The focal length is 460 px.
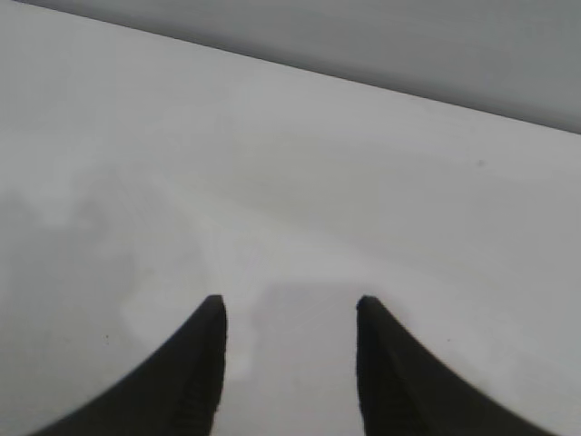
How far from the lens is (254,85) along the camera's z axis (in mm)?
354

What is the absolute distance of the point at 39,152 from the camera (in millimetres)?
304

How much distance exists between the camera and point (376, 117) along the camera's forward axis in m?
0.340

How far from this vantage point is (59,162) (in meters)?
0.300

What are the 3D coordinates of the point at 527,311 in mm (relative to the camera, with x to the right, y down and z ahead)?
(128, 56, 257)

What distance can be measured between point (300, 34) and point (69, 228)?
0.800ft

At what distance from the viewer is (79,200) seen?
11.19 inches

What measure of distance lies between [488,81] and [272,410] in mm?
301

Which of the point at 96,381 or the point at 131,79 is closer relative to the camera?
the point at 96,381

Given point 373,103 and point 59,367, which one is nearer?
point 59,367

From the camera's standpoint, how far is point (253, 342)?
0.777ft

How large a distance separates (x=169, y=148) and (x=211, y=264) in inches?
3.71

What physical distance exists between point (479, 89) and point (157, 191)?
0.889 feet

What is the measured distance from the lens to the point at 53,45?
14.55 inches

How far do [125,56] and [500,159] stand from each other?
289 mm

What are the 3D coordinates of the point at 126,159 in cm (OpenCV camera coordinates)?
(-10.8, -3.2, 30.4)

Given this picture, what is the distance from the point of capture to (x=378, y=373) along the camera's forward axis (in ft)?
0.323

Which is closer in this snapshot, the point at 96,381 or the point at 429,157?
the point at 96,381

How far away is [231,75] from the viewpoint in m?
0.360

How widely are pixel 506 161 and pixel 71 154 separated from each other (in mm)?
289

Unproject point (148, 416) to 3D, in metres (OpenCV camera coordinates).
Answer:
(-0.021, 0.031, 0.069)
